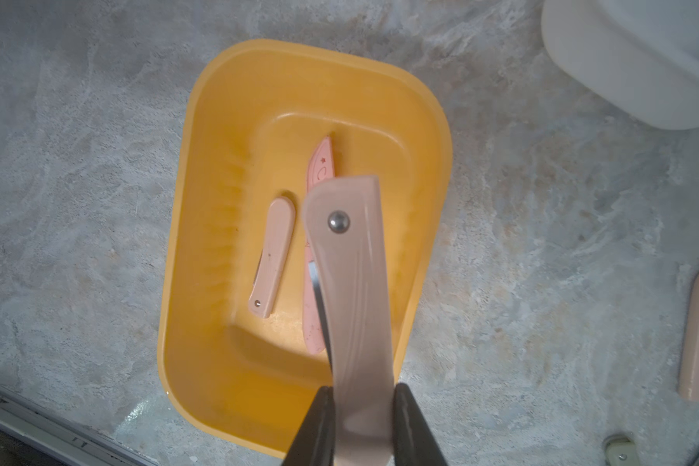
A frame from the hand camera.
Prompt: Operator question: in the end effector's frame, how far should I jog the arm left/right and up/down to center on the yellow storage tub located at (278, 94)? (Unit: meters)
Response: 0.065 to the left; 0.094 up

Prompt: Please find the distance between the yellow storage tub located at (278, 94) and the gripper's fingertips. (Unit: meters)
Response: 0.194

